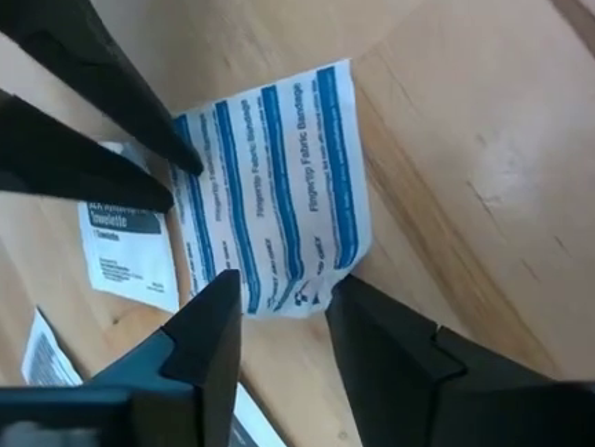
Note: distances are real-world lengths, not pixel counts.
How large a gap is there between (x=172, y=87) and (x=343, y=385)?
8.1 centimetres

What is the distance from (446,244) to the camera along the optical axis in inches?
3.26

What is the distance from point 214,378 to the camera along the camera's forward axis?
6.6cm

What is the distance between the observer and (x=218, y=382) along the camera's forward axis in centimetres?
7.1

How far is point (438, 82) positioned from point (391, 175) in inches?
0.70

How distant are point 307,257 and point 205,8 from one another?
2.33 inches

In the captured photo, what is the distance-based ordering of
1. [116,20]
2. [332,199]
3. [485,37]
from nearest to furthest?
[485,37] < [332,199] < [116,20]

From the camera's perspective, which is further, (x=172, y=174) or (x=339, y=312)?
(x=172, y=174)

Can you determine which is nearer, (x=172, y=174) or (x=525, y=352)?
(x=525, y=352)

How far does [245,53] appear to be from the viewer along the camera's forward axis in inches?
3.73

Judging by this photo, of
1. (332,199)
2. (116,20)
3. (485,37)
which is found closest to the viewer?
(485,37)

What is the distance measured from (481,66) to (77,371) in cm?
17.0

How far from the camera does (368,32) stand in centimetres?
8.0

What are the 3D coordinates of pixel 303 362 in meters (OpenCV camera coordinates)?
(0.001, 0.032, 0.106)

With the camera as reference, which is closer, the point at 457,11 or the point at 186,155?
the point at 457,11

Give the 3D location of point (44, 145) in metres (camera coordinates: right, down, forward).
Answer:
(-0.064, -0.020, 0.107)

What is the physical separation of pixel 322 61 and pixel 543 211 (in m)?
0.046

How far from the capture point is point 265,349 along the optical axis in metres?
0.112

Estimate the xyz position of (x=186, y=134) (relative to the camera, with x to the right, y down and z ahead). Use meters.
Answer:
(-0.028, -0.023, 0.112)

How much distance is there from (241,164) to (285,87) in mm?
22

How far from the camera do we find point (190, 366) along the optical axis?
0.061 meters

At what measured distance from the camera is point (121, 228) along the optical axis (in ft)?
0.444

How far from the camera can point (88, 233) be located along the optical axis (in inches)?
5.72
